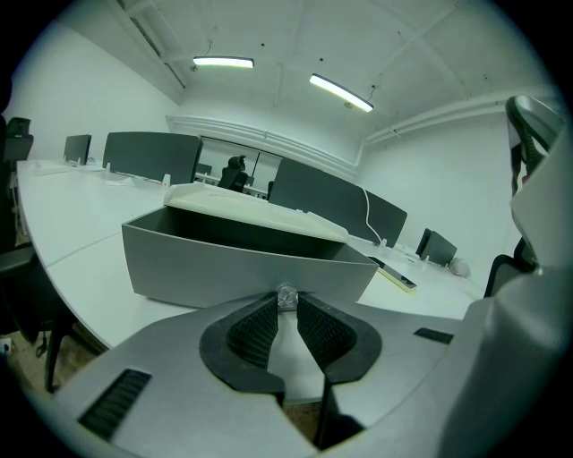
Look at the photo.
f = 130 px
How far away does point x=269, y=276 sit from the point where this was shot?
approx. 0.11 m
Work out how far point x=405, y=233 is from the camera's viewpoint.
approx. 1.78 m
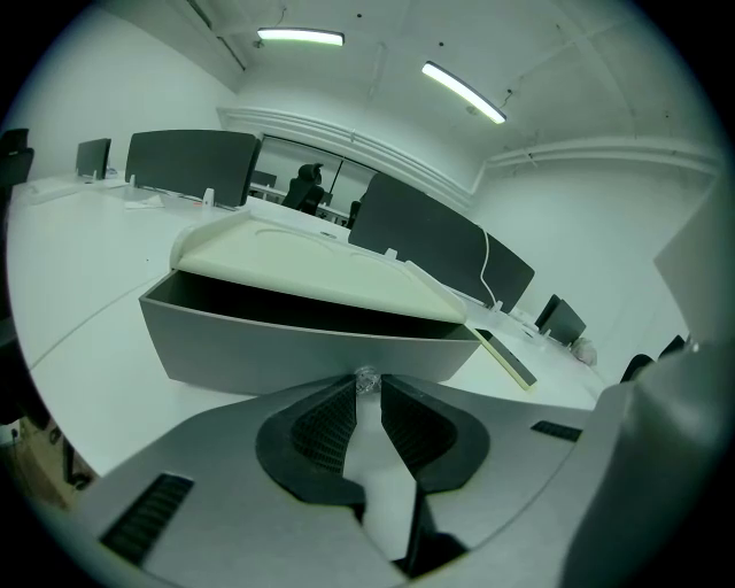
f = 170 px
How far away does the small shiny knob located at x=364, y=378 sit from the point where this was shot?
approx. 0.11 m
Work out how far point x=478, y=173 is from the camera's viewpoint.
approx. 2.47 m
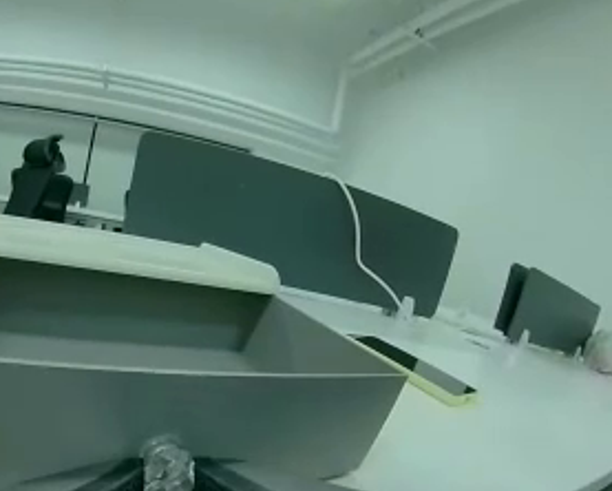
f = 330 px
How far away does point x=467, y=262 sit from the point where this was shot?
approx. 2.46 m
Work out how far point x=250, y=56 is from the camera's viewpoint.
approx. 3.32 m
